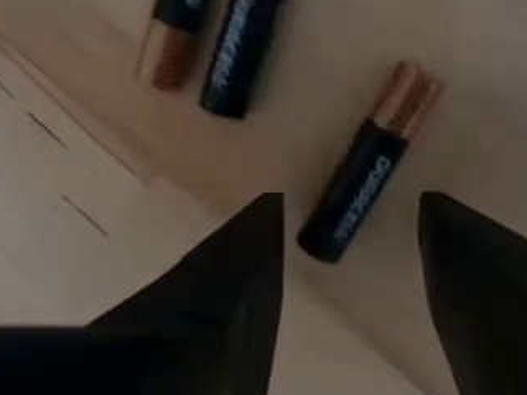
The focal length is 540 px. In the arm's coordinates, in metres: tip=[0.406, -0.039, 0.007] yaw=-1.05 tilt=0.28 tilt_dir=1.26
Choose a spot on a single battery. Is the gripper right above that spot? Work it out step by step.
Single battery: at (364, 160)
Going straight down, the gripper lands at: (348, 218)
Gap right in the image ≈ 0.004 m
Gap up in the image ≈ 0.013 m
Image right, in the arm's axes = (cos(yaw), sin(yaw)) = (cos(-1.05), sin(-1.05)) = (0.498, -0.867)
Image up, in the arm's axes = (-sin(yaw), cos(yaw)) = (0.867, 0.498)
Move = gap right × image right + gap up × image up = 0.004 × (0.498, -0.867) + 0.013 × (0.867, 0.498) = (0.013, 0.003) m
New position = tip + move = (0.406, -0.039) + (0.013, 0.003) = (0.419, -0.036) m
Length of the move = √(0.013² + 0.003²) = 0.013 m
Lined up (within 0.02 m)? 0.013 < 0.02, so yes
